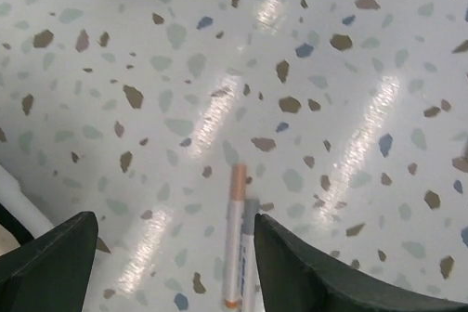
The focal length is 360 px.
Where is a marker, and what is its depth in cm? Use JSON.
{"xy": [230, 292], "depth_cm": 31.1}
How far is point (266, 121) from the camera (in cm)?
31.9
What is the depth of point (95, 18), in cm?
33.3
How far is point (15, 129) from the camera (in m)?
0.335
